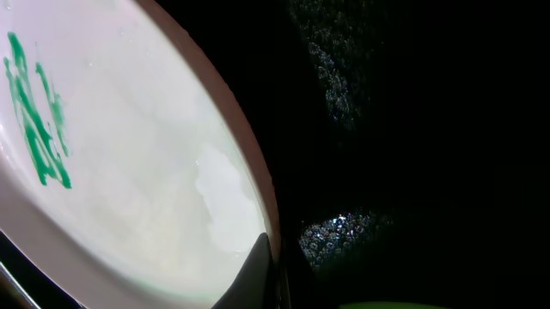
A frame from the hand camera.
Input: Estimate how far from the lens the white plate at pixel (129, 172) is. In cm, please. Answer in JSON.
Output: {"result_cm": 12.1}
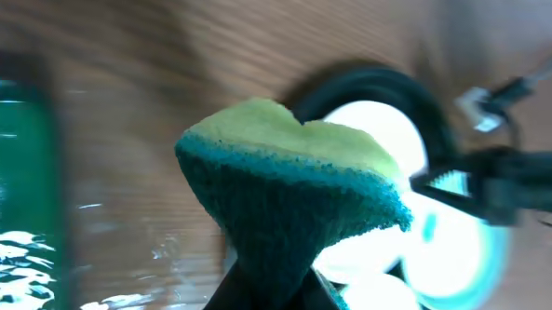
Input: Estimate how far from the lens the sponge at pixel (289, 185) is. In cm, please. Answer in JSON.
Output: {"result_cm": 6.6}
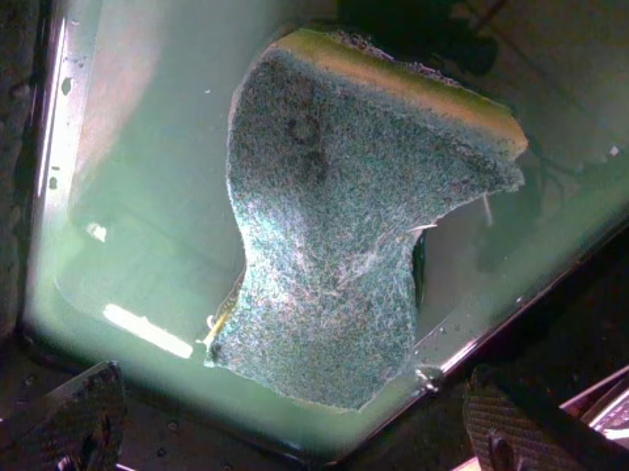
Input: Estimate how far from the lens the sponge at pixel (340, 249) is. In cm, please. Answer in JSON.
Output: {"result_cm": 10.9}
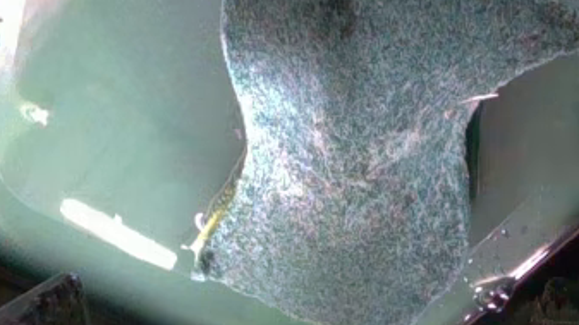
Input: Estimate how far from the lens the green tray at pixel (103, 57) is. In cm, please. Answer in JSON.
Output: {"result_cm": 15.0}
